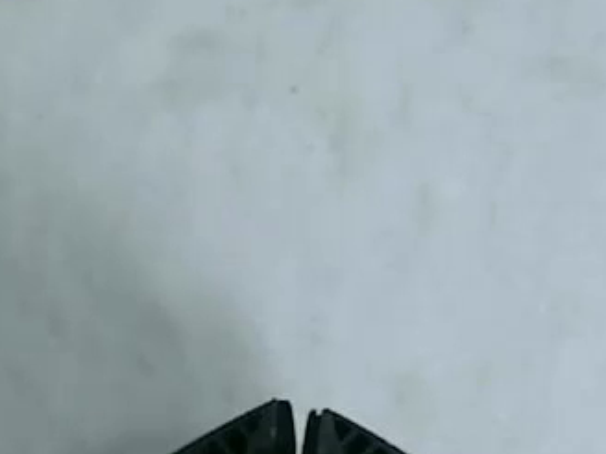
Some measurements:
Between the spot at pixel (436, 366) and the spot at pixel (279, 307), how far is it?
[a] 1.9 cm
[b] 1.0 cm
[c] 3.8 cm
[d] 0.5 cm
c
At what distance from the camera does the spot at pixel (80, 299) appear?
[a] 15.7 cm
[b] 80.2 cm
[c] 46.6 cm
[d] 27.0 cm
a
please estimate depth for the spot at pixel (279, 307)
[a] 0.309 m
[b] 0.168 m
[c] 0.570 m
b
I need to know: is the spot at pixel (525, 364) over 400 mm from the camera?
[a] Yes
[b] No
b
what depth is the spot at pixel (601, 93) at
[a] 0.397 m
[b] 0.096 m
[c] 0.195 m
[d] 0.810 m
c
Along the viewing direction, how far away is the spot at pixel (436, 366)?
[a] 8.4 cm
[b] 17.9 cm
b
